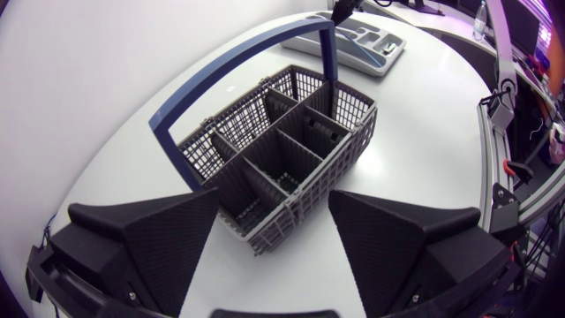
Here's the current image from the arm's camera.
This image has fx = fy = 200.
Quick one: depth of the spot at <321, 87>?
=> Estimated at 257 millimetres.
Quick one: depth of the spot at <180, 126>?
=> Estimated at 434 millimetres.
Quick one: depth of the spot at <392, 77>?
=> Estimated at 426 millimetres.
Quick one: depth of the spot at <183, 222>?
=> Estimated at 68 millimetres.
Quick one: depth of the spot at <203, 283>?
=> Estimated at 223 millimetres.
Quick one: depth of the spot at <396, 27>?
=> Estimated at 636 millimetres.
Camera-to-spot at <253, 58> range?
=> Its depth is about 570 millimetres.
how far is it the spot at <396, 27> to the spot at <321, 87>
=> Around 734 millimetres, point to point.
